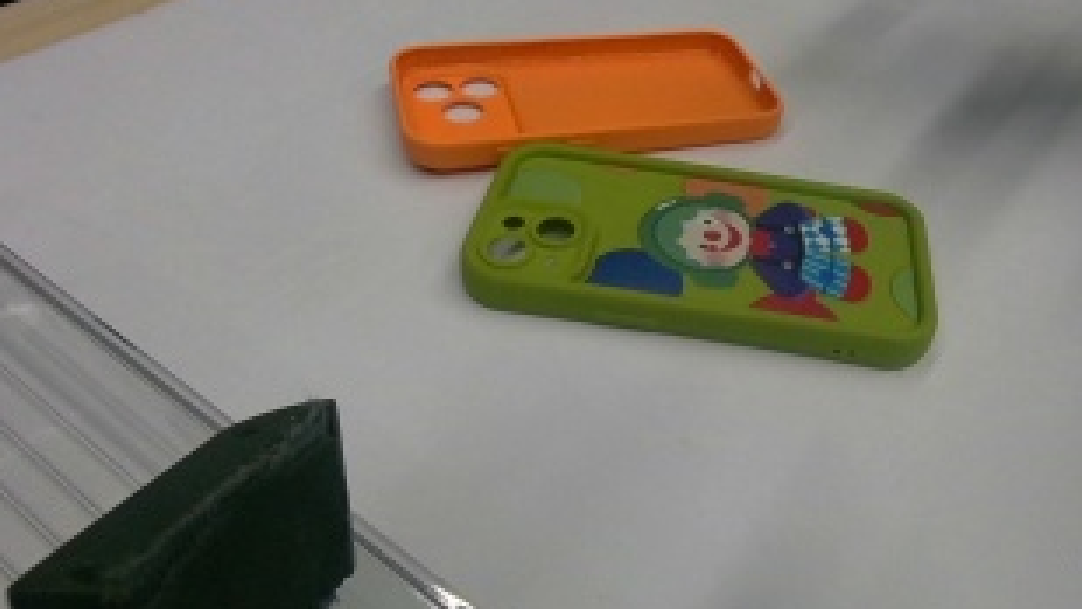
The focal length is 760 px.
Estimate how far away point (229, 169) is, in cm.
27.6
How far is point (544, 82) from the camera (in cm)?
32.5
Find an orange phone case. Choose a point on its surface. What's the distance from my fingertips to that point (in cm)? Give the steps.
Where the fingertips would meet: pixel (716, 428), depth ≈ 11.4 cm
Orange phone case: pixel (586, 96), depth ≈ 32.1 cm
Ahead = object depth - fingertip depth = 32.1 - 11.4 = 20.7 cm
Right of the fingertips ≈ -3.7 cm
Down from the fingertips ≈ -12.7 cm
Straight-line distance = sqrt(ahead^2 + right^2 + down^2) = sqrt(20.7^2 + (-3.7)^2 + (-12.7)^2) = 24.6 cm
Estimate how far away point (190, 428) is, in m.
0.204
